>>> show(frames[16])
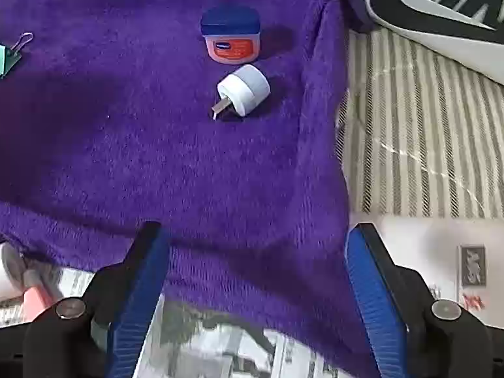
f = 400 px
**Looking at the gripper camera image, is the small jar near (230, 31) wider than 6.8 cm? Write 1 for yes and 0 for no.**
0

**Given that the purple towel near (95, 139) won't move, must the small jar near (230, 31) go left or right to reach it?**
left

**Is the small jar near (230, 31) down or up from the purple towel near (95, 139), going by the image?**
up

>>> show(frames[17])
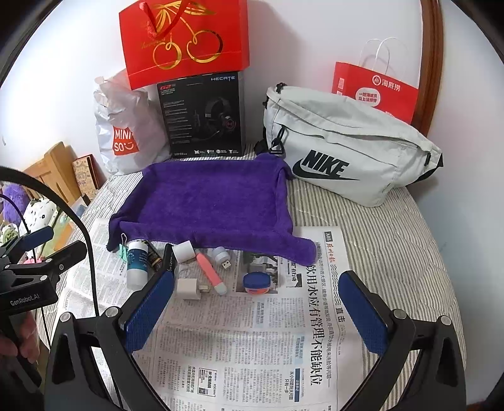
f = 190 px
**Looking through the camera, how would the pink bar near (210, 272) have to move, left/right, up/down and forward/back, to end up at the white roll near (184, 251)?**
4.3 cm to the left, 2.9 cm up, 1.0 cm forward

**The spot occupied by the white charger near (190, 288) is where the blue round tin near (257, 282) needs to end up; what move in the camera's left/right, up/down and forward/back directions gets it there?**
9.1 cm to the left, 1.3 cm down, 0.2 cm back

